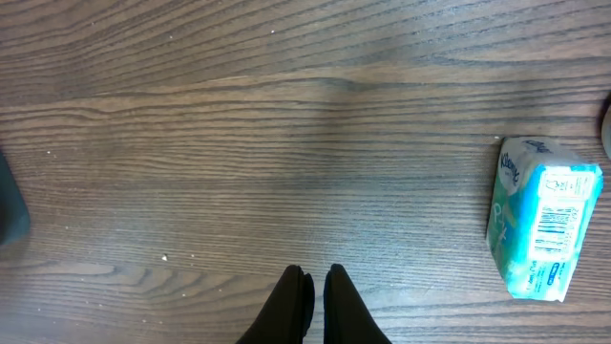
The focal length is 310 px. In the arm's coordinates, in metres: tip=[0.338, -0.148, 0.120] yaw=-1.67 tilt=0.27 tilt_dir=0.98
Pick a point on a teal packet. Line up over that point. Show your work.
Teal packet: pixel (548, 184)
Going straight down, the gripper lands at: (349, 164)
Error right in the picture ~ 0.094 m
Error up in the picture ~ 0.015 m (measured parallel to the ground, though from here the point appears below the landing spot)
Picture right, in the arm's axes = (cos(yaw), sin(yaw)) = (cos(-1.67), sin(-1.67)) = (-0.099, -0.995)
Picture up, in the arm's axes = (-sin(yaw), cos(yaw)) = (0.995, -0.099)
Move = error right * picture right + error up * picture up = 0.094 * (-0.099, -0.995) + 0.015 * (0.995, -0.099) = (0.006, -0.095) m
New position = tip + move = (0.338, -0.148) + (0.006, -0.095) = (0.344, -0.243) m
Length of the move = sqrt(0.006**2 + (-0.095)**2) = 0.095 m
Lined up already (within 0.02 m)? 0.095 >= 0.02, so no
